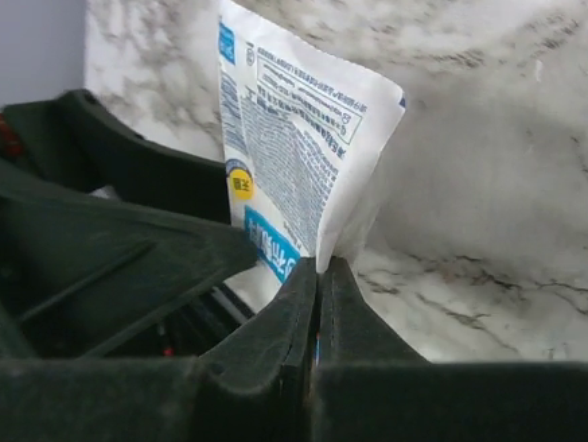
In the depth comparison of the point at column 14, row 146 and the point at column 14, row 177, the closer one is the point at column 14, row 177.
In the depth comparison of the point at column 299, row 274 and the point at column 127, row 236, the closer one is the point at column 299, row 274.
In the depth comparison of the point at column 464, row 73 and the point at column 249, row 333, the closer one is the point at column 249, row 333.
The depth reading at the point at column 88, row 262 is 18.7 centimeters.
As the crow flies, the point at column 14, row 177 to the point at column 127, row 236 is 4.1 centimeters.
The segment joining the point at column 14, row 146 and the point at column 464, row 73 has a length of 18.9 centimeters.
